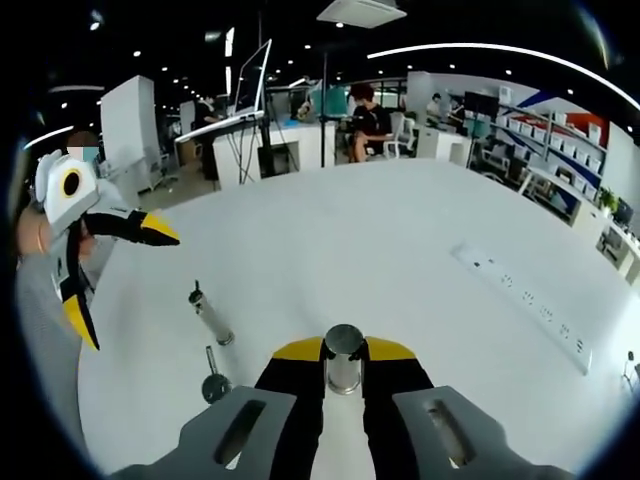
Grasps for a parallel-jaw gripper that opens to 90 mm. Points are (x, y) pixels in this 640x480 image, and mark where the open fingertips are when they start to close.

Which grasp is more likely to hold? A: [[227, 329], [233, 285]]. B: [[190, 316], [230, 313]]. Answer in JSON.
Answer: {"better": "B", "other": "slips"}

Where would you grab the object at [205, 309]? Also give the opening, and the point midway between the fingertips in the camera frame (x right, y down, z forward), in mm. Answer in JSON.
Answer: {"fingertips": [[194, 311], [228, 311]], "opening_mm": 35, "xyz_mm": [-106, 58, 151]}

